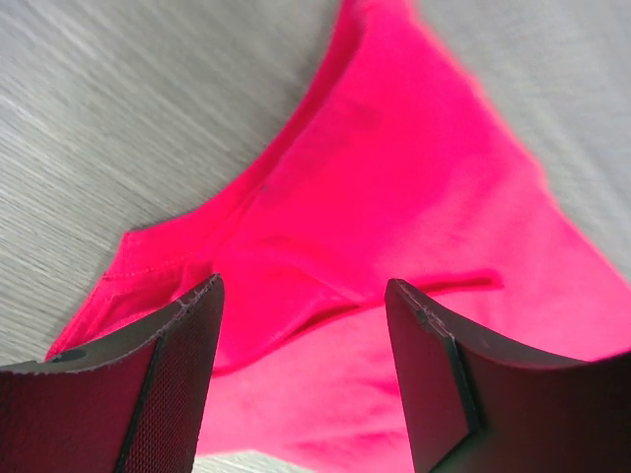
### Are the camera and pixel column 232, row 328 less than 9.6 centimeters apart?
No.

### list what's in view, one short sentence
A crumpled pinkish-red cloth on a grey surface, with two gripper fingers at the bottom.

### Estimate the camera's range to pixel column 305, row 266.
17.9 centimeters.

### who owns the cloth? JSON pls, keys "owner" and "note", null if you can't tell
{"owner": null, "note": "can't tell ownership from the photo"}

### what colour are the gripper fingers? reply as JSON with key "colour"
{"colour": "black"}

### How far does pixel column 144, row 307 sit from the red cloth seen at column 394, row 217?
12.1 centimeters.

